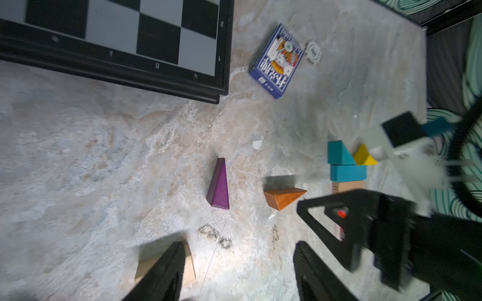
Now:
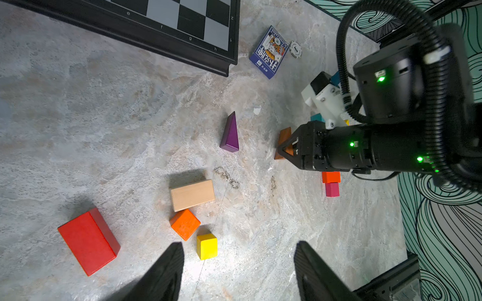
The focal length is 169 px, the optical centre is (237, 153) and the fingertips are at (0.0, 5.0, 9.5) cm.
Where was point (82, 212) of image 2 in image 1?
out of view
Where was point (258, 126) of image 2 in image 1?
[258, 164]
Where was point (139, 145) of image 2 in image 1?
[96, 215]
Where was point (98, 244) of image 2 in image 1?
out of view
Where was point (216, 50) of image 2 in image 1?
[197, 78]
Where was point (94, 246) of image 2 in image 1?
out of view
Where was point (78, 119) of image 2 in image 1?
[5, 192]
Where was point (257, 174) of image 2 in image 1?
[254, 226]
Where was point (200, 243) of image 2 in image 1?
out of view
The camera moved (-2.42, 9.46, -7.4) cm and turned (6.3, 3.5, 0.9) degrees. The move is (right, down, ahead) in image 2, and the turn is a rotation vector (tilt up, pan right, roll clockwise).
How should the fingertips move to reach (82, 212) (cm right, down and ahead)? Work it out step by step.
Same point in image 1: out of view, so can't triangulate
Depth ≈ 20.5 cm
Right of the camera ≈ -18.9 cm
Down from the camera ≈ 6.7 cm
From the fingertips = (right, down, depth) − fingertips = (-18.9, 6.7, 20.5) − (0.0, 5.0, 9.5) = (-18.9, 1.7, 11.0) cm
Between the fingers? no
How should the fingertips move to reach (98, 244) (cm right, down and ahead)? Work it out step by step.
Same point in image 1: out of view, so can't triangulate
Depth ≈ 18.6 cm
Right of the camera ≈ -15.3 cm
Down from the camera ≈ 9.4 cm
From the fingertips = (right, down, depth) − fingertips = (-15.3, 9.4, 18.6) − (0.0, 5.0, 9.5) = (-15.3, 4.4, 9.1) cm
Between the fingers? no
